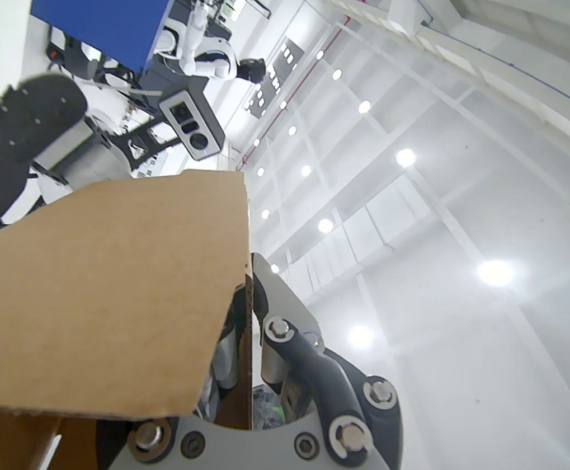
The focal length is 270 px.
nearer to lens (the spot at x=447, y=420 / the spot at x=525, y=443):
the spot at x=525, y=443
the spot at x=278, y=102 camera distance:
9.02 m
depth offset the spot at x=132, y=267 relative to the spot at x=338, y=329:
-4.64 m
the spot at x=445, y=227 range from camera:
4.28 m
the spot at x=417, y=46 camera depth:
5.74 m
